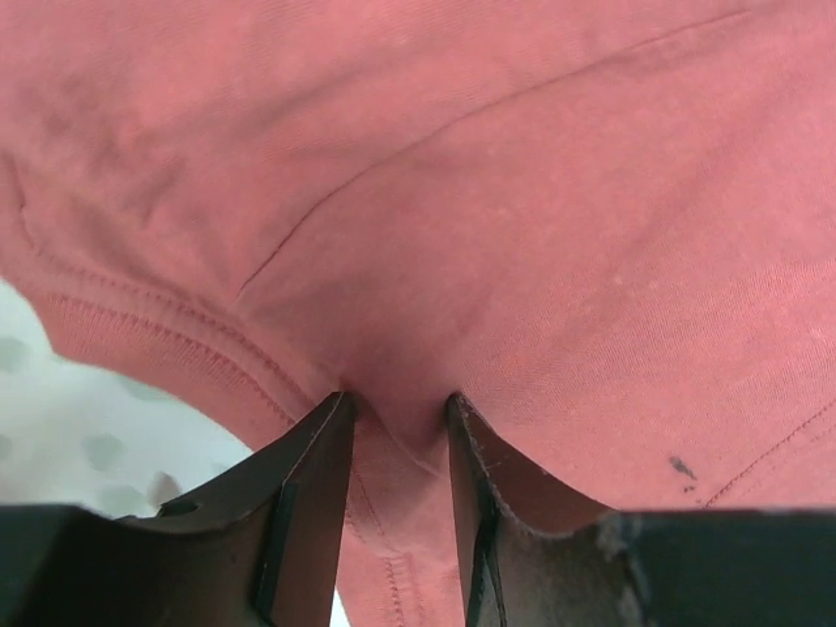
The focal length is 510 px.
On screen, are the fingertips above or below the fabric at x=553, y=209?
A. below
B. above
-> A
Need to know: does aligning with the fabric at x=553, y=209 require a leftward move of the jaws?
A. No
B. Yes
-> A
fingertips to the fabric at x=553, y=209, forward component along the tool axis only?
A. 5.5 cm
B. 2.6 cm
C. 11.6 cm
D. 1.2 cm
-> B
